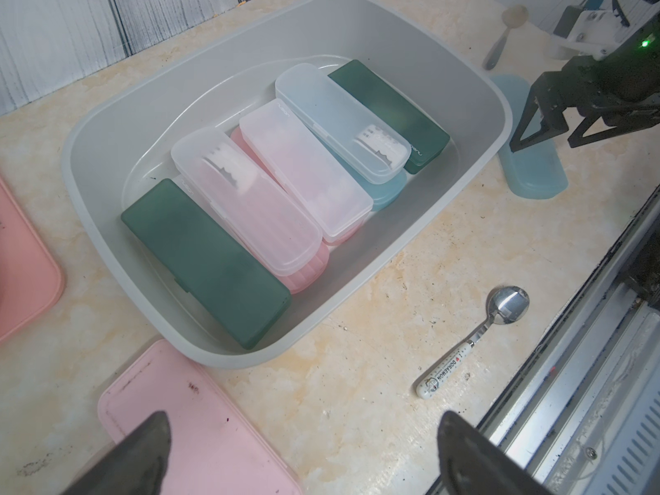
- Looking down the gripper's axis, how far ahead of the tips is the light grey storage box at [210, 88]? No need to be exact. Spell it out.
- thirty-six centimetres
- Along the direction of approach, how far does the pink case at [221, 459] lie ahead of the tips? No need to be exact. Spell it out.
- eight centimetres
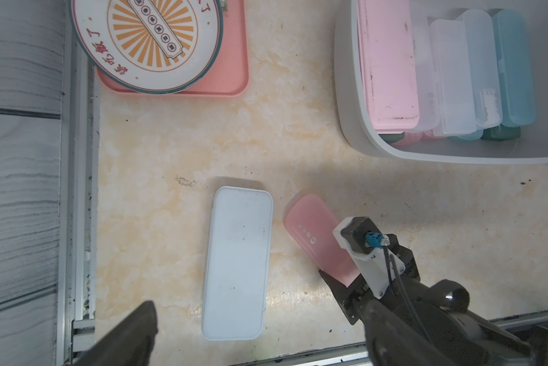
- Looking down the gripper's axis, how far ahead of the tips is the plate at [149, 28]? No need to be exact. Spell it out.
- thirty-two centimetres
